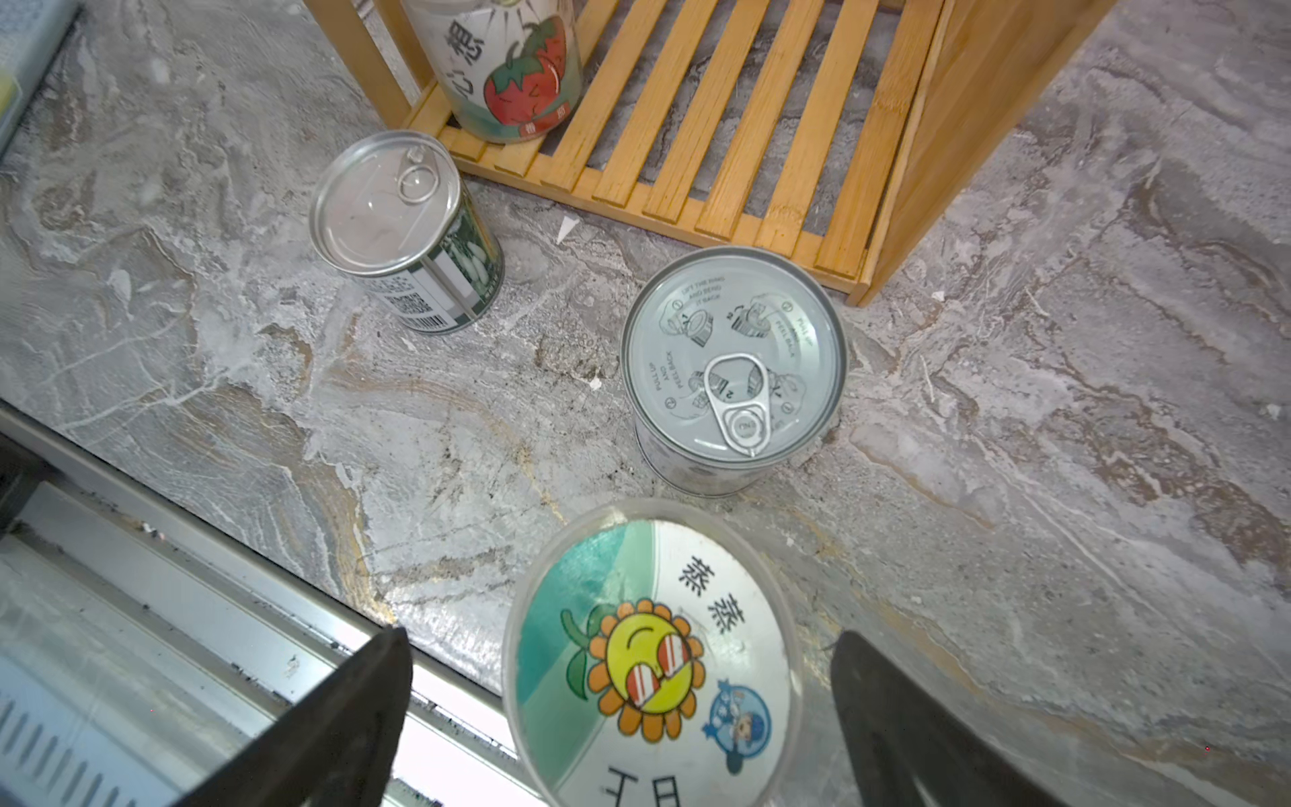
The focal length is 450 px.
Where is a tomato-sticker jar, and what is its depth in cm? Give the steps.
Position in the image: (499, 46)
Edge pixels: (435, 71), (581, 71)
Size in the image = 581 - 435 = 146 px
Real size ≈ 7.7 cm
Depth = focal length × real size / size in the image = 450 × 7.7 / 146 = 23.7 cm
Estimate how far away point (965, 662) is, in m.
0.19
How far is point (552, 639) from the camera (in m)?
0.13
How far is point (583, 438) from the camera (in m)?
0.23
